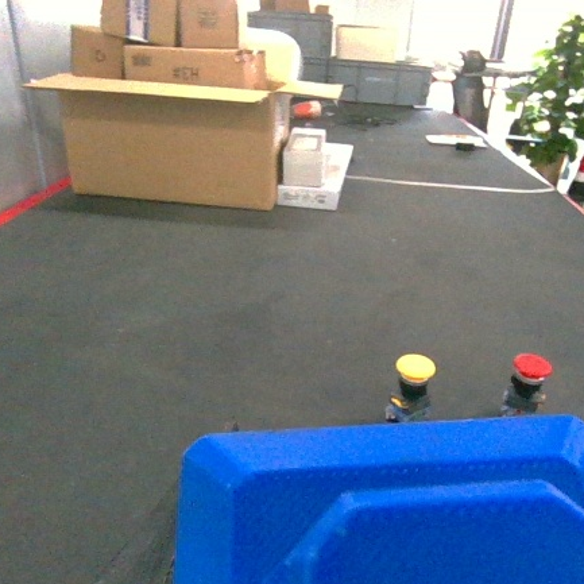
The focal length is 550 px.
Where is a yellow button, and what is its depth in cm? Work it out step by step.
Location: (417, 370)
Edges: (397, 368), (434, 368)
Size in the image = 434 − 397 = 37 px
True size ≈ 4.0 cm
Depth = focal length × true size / size in the image = 550 × 4.0 / 37 = 59.5 cm
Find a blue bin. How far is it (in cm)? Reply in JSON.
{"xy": [464, 532], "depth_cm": 6.1}
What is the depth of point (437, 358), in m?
0.73
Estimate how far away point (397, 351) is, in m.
0.74
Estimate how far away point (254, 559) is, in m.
0.06
